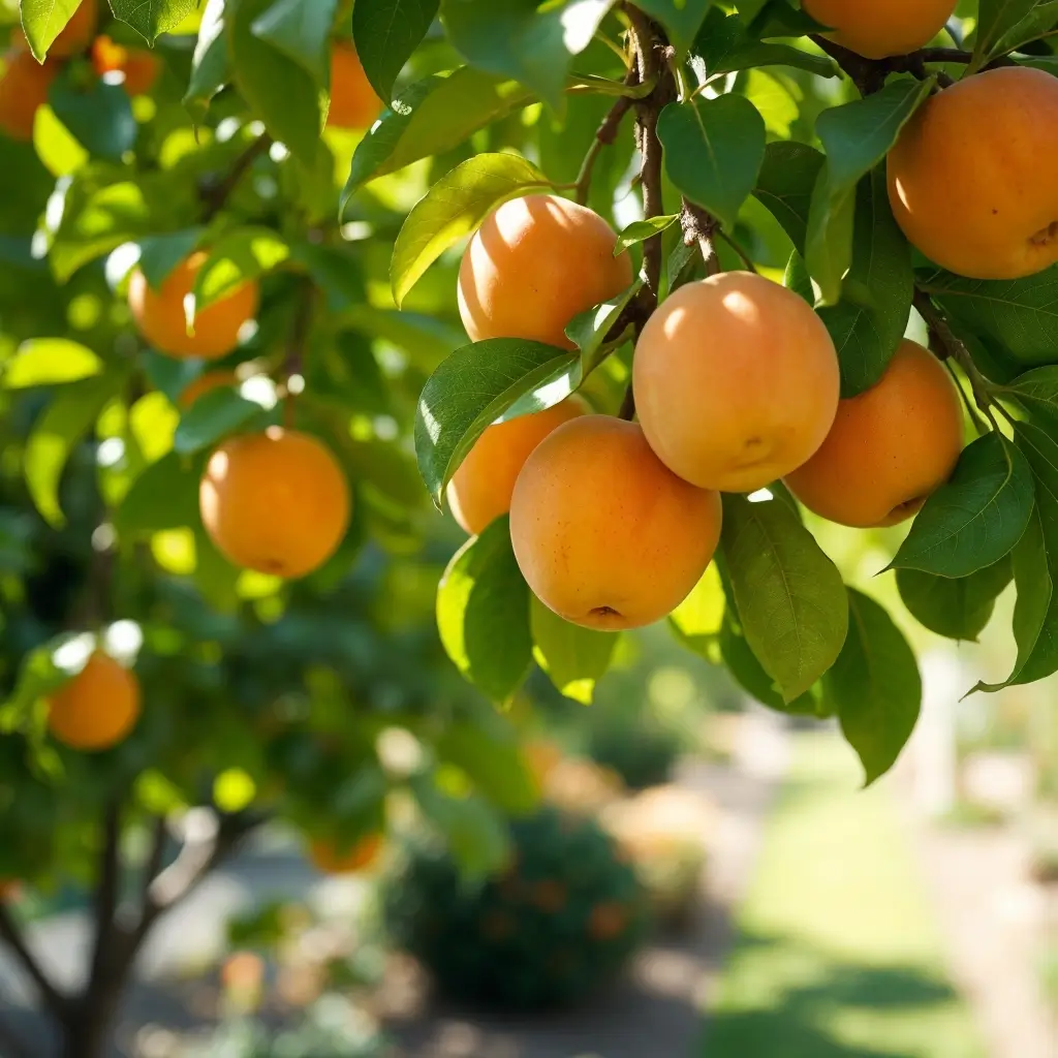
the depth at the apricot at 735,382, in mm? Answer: It's about 430mm away.
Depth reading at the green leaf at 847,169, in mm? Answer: It's about 419mm away.
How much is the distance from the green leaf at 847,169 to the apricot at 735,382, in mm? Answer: About 55mm, straight-line.
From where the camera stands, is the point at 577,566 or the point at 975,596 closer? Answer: The point at 577,566 is closest.
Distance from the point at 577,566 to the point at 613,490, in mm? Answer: Roughly 24mm in a straight line.
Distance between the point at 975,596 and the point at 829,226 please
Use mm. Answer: Approximately 161mm.
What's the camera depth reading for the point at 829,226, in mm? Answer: Its depth is about 430mm.
